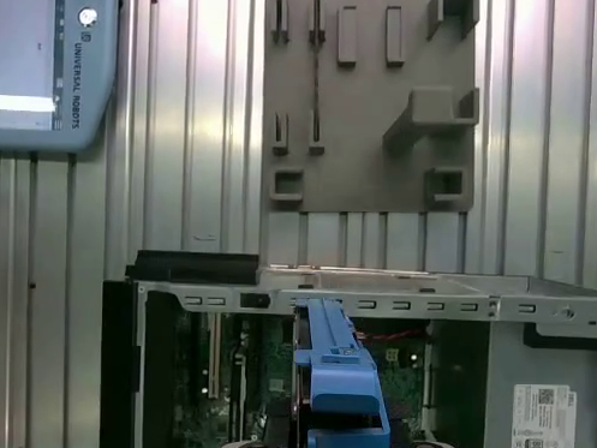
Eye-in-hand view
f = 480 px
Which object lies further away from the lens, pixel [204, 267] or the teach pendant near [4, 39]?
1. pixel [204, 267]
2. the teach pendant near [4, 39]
2. the teach pendant near [4, 39]
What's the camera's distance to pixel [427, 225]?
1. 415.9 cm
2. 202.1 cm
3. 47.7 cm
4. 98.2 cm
3. 47.7 cm
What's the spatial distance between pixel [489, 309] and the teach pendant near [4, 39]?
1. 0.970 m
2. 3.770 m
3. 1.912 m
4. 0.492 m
4. 0.492 m
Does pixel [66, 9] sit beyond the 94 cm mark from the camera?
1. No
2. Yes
1. No
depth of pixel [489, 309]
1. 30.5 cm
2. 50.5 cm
1. 30.5 cm
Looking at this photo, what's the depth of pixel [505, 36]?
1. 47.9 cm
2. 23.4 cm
1. 47.9 cm
